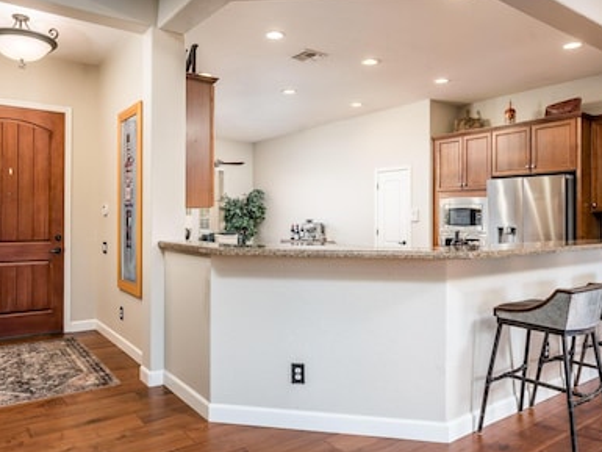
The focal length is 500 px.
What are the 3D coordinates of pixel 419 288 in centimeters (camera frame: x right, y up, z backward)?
(62, -33, -266)

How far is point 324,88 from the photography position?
19.5ft

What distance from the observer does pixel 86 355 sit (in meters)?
4.05

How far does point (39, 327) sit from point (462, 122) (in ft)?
17.8

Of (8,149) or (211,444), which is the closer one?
(211,444)

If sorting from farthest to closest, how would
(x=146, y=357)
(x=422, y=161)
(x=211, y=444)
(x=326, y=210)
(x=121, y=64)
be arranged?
(x=326, y=210), (x=422, y=161), (x=121, y=64), (x=146, y=357), (x=211, y=444)

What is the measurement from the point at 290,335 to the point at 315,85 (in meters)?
3.77

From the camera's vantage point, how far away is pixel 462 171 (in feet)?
20.4

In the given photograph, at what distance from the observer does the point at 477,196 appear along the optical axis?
6105 mm

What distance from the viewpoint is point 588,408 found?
10.5ft

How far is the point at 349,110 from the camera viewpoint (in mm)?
7114

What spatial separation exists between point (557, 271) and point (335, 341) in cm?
173

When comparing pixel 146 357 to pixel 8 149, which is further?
pixel 8 149

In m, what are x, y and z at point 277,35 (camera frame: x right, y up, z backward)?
(-0.20, 1.58, -4.25)

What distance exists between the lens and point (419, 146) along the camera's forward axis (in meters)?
6.62

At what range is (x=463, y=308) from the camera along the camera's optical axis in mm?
2741

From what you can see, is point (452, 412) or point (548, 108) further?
point (548, 108)

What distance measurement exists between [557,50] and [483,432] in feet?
11.9

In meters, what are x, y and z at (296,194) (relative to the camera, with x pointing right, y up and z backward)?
(-0.09, 0.52, -8.58)

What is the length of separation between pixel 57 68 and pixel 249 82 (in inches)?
77.9

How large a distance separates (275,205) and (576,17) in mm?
6162

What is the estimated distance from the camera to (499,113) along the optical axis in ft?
21.0

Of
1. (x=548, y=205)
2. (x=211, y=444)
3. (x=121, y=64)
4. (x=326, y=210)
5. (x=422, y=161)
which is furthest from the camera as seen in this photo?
(x=326, y=210)
